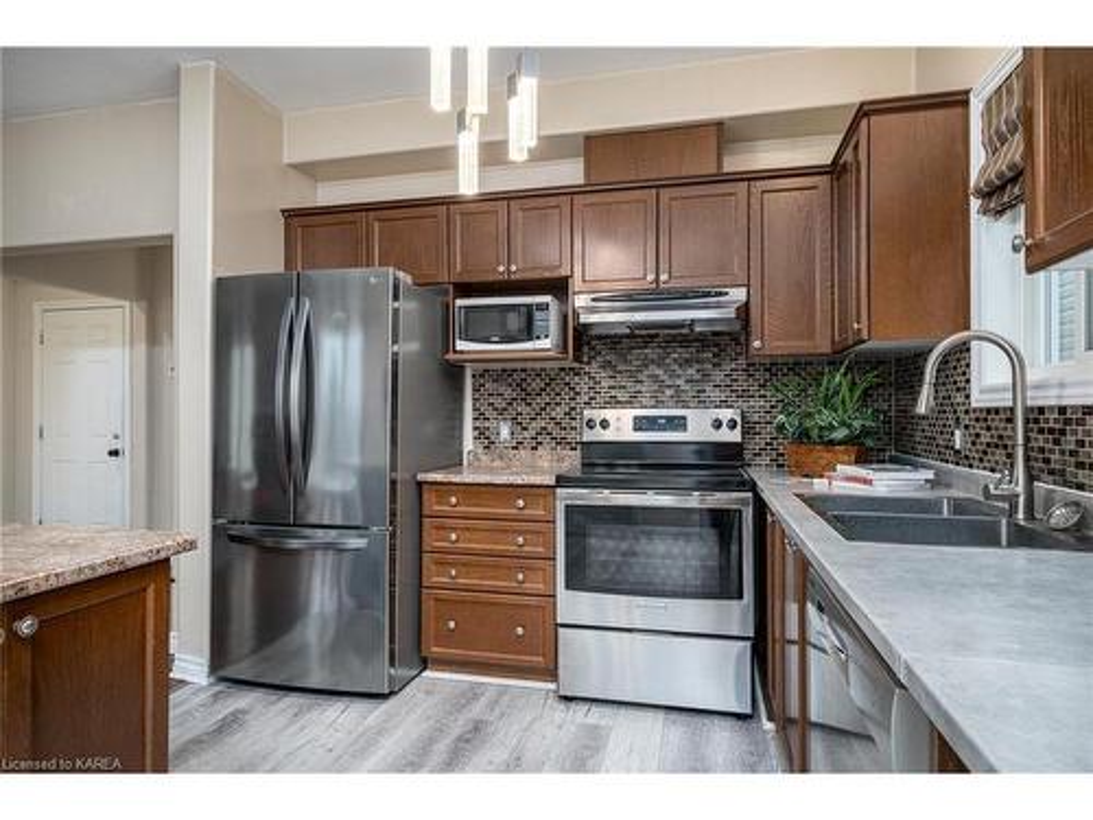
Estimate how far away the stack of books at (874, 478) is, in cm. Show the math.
Opposite edges: (827, 477), (935, 477)
Physical span ≈ 37.4 cm
Span in pixels = 935 - 827 = 108 px
Focal length ≈ 590 px
Distance from the camera = focal length * physical span / span in pixels = 590 * 37.4 / 108 = 204.3 cm
